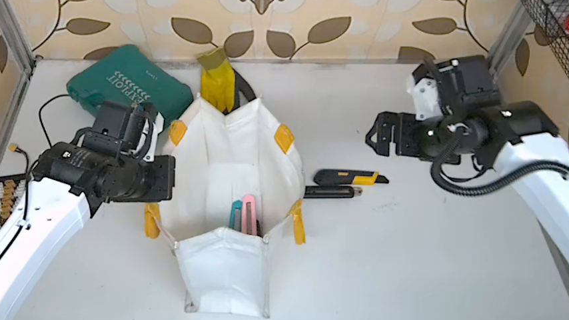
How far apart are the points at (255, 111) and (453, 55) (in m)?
0.670
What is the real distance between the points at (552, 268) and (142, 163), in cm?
77.5
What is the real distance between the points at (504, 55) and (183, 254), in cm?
95.5
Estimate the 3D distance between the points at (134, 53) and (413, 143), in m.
0.724
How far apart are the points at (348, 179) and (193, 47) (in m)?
0.504
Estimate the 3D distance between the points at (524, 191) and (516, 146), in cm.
4.9
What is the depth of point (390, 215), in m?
0.977
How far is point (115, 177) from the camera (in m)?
0.573
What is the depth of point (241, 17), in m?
1.158
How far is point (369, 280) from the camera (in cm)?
91.7
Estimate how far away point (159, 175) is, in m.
0.705
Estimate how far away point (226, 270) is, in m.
0.744
